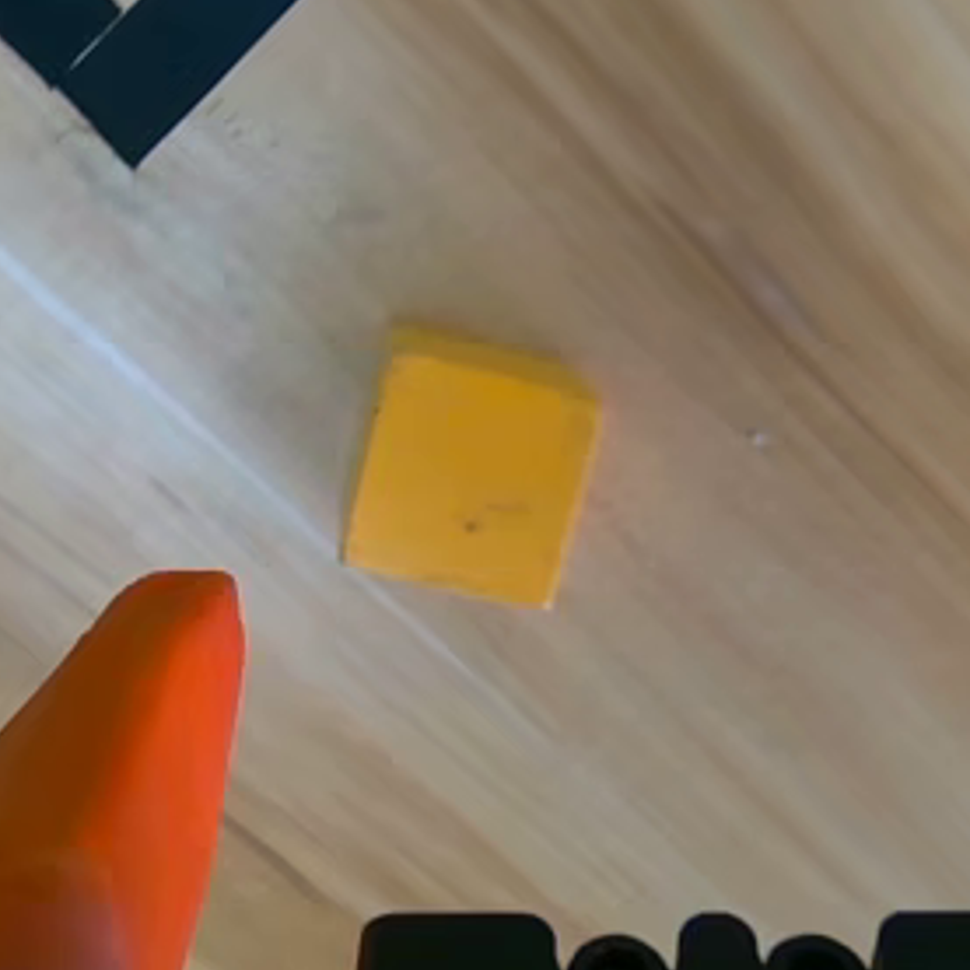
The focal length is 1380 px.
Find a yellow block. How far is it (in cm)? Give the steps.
Position in the image: (477, 449)
Edge pixels: (367, 443), (582, 494)
Size in pixels = √((582 − 367)² + (494 − 443)²) = 221 px
True size ≈ 3.9 cm
Distance = focal length × true size ÷ size in pixels = 1380 × 3.9 ÷ 221 = 24.4 cm
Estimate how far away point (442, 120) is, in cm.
26.4
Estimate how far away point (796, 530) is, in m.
0.298
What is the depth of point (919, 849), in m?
0.325
